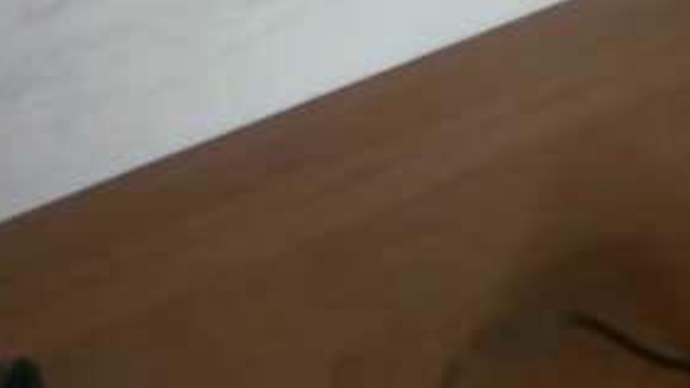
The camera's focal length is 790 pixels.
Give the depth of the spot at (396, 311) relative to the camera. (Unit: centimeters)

Roughly 55.9 cm.

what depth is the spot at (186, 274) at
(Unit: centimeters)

63.2 cm or so.

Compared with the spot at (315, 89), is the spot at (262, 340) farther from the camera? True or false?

False.

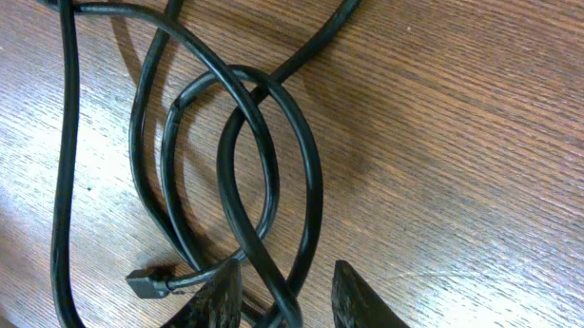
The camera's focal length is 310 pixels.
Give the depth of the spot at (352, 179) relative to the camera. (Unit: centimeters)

Roughly 13.0 cm.

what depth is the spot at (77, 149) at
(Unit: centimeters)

16.7 cm or so.

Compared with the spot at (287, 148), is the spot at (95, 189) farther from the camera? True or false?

True.

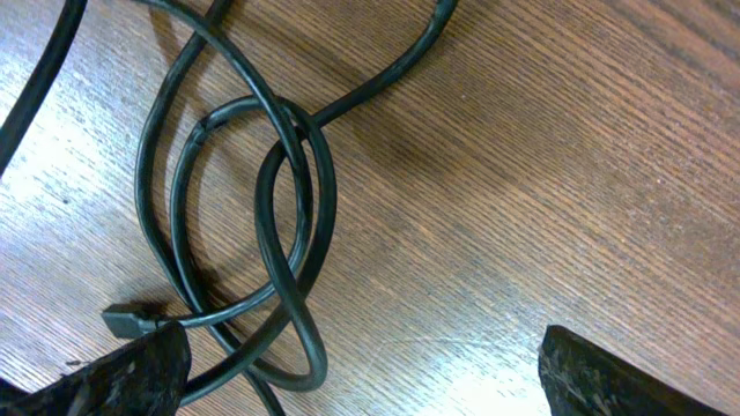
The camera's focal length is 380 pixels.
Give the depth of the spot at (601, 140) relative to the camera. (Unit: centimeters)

Roughly 13.9 cm.

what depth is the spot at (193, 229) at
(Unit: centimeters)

16.0 cm or so.

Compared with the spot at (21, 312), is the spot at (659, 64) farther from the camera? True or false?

False.

